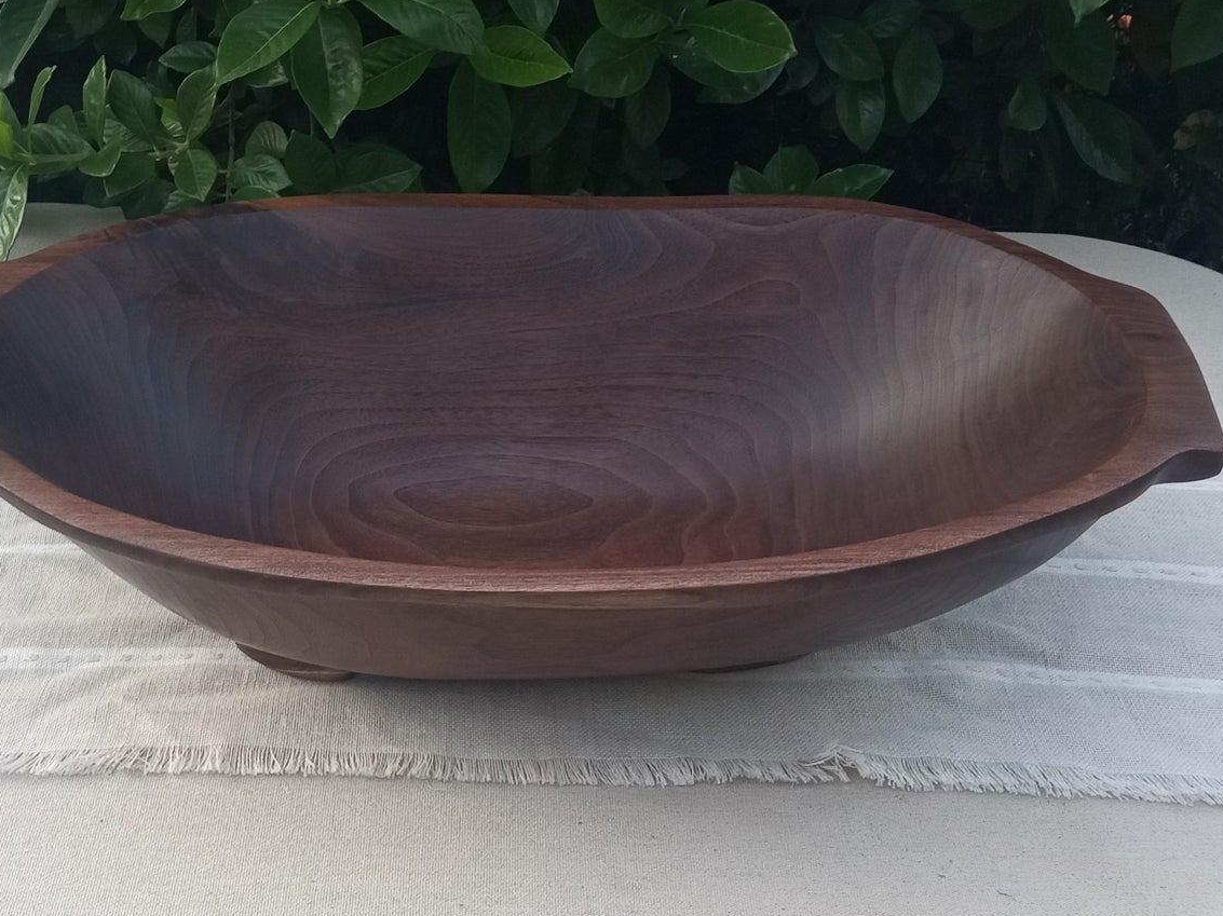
Q: Which one is more in the foreground, the carved bowl foot at (x=295, y=667) or the bowl rim?
A: The bowl rim is closer to the camera.
Q: Estimate the physical length of the carved bowl foot at (x=295, y=667) from the picture. Roughly is fine.
A: around 5 centimeters
